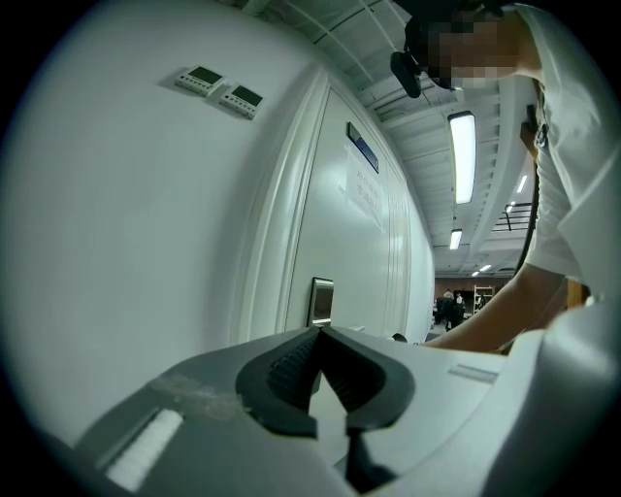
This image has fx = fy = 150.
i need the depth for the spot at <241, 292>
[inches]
About 8.2 inches
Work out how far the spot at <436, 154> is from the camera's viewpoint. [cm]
About 106.1 centimetres
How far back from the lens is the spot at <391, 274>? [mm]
About 707 millimetres
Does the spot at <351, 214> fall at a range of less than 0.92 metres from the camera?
Yes
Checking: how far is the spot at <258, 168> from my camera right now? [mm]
About 248 millimetres
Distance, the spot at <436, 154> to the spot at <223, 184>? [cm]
About 184.0 centimetres
